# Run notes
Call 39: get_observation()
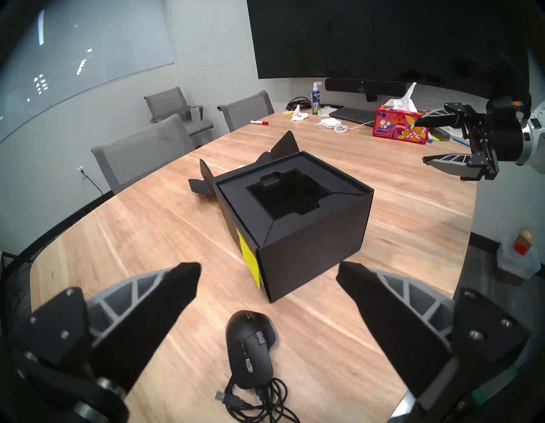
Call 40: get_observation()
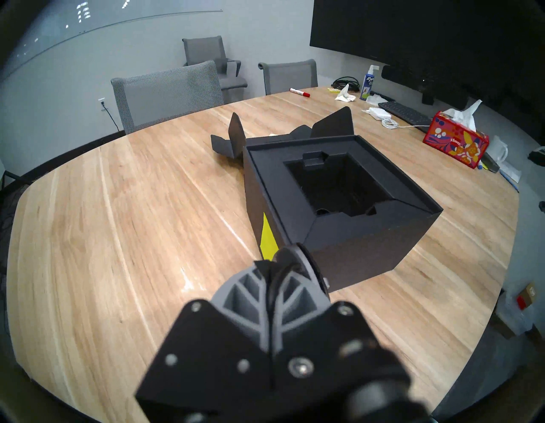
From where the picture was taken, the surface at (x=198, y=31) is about 191.8 cm away.
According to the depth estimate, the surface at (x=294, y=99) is 99.7 cm from the camera.
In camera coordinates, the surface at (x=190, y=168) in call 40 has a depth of 54.0 cm.
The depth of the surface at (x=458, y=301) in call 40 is 30.7 cm.
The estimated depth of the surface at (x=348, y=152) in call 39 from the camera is 80.0 cm.
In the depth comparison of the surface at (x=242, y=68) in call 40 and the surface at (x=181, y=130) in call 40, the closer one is the surface at (x=181, y=130) in call 40.
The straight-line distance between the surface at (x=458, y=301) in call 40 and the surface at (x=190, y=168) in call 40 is 65.6 cm.
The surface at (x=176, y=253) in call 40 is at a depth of 36.0 cm.
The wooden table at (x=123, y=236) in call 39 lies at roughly 56.0 cm from the camera.
